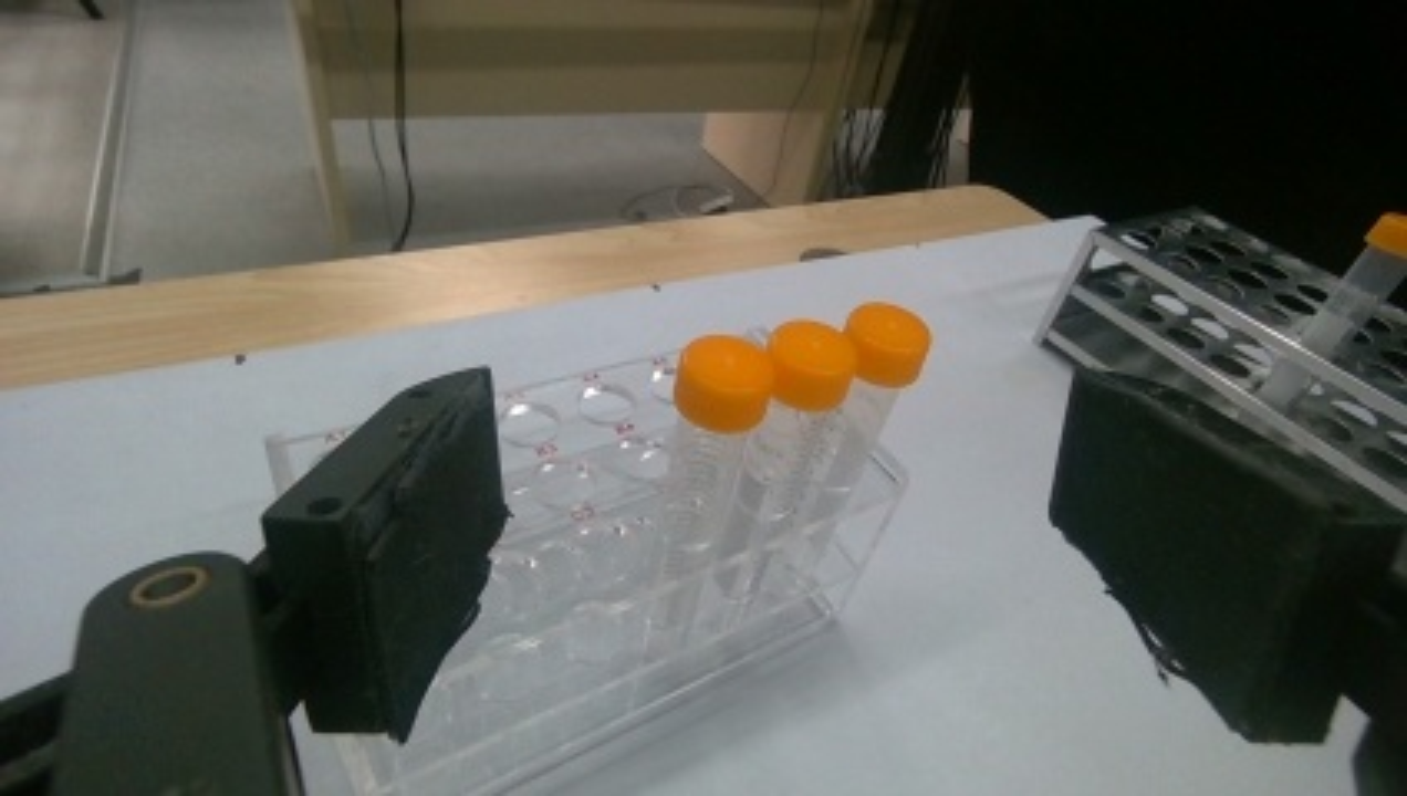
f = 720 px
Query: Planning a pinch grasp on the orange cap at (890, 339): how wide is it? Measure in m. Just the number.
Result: 0.017
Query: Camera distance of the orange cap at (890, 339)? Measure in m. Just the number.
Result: 0.171
